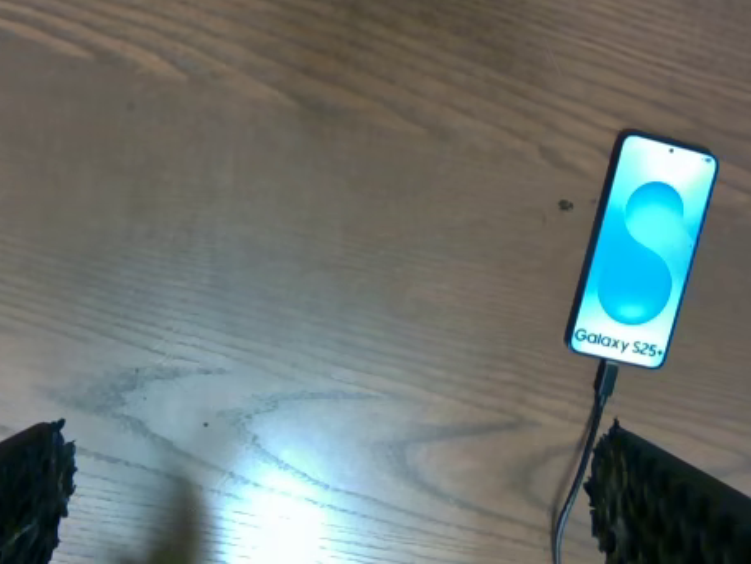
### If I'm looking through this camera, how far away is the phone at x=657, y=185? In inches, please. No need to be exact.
About 15 in.

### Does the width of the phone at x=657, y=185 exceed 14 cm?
no

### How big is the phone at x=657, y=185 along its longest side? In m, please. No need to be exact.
About 0.16 m.

